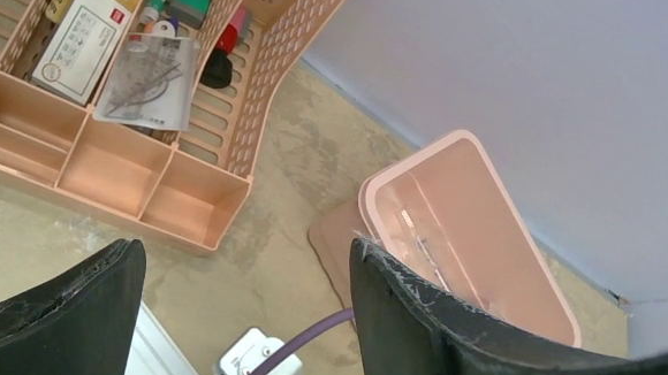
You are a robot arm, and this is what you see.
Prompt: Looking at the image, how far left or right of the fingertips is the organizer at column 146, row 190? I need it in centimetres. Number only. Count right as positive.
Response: -11.3

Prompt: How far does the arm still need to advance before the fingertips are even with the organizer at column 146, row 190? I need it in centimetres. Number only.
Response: 22.6

